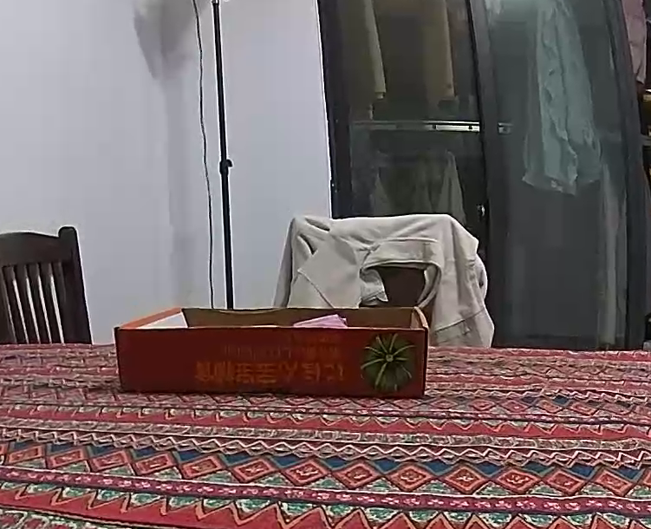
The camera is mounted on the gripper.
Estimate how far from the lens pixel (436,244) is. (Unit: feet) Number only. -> 5.2
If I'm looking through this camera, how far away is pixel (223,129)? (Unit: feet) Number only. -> 6.8
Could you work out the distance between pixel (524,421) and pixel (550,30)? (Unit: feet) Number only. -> 8.0
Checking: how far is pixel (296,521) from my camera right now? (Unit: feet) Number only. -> 1.1
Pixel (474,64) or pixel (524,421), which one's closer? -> pixel (524,421)
